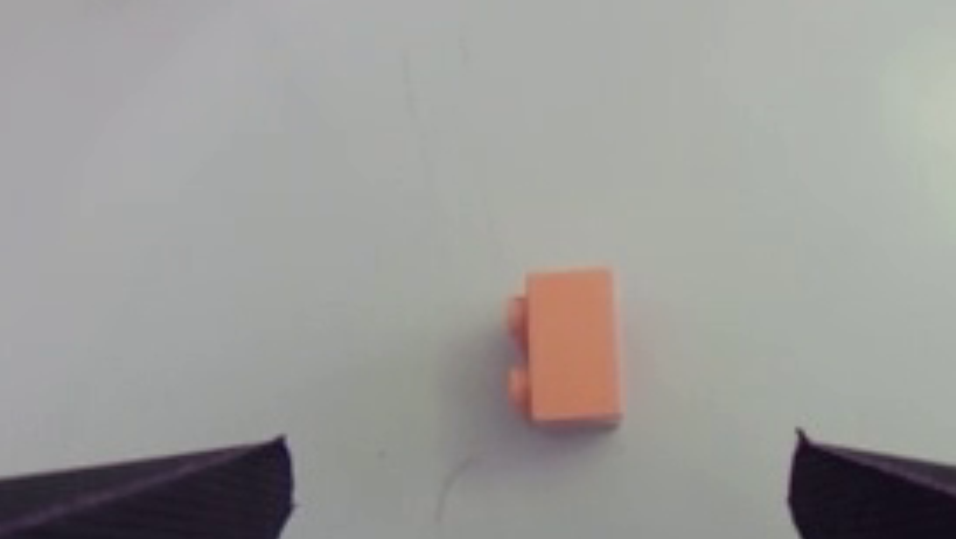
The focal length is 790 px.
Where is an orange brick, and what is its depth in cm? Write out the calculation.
Pixel: (572, 348)
Edges: (565, 271), (565, 425)
Apparent size = 425 - 271 = 154 px
Actual size ≈ 3.3 cm
Distance from the camera = focal length * actual size / apparent size = 790 * 3.3 / 154 = 16.9 cm
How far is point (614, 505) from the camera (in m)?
0.184
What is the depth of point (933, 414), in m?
0.182
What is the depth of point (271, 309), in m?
0.204
